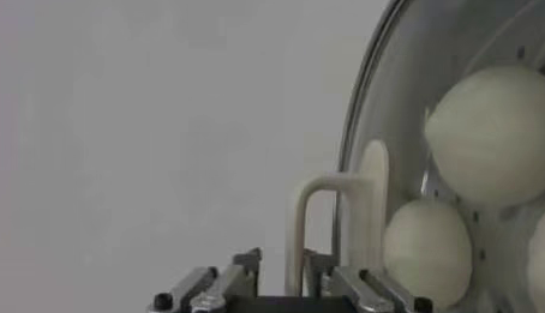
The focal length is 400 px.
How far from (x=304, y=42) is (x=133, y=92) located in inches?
8.74

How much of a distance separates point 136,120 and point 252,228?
201mm

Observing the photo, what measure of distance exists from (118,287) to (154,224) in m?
0.092

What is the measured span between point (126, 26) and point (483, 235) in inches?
17.46

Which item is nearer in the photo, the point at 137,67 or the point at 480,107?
the point at 480,107

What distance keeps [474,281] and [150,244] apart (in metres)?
0.380

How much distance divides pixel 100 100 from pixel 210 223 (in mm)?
207

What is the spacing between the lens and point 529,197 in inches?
8.19

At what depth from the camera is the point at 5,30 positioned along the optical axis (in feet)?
1.545

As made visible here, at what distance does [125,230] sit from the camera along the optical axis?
1.635ft

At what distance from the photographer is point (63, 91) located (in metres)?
0.481

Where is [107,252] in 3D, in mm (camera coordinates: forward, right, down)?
(497, -211, 122)

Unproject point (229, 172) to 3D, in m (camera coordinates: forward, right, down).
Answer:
(0.504, -0.055, 0.020)

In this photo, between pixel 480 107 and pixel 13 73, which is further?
pixel 13 73

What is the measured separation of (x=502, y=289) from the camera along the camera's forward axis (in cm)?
22.8

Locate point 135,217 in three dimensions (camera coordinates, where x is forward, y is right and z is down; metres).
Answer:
(0.499, -0.176, 0.078)

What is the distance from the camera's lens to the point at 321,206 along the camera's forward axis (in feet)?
1.670

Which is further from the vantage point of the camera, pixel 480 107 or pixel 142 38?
pixel 142 38

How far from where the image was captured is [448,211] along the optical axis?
0.855ft

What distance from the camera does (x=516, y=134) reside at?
19.4cm

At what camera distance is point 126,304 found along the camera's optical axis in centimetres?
49.6
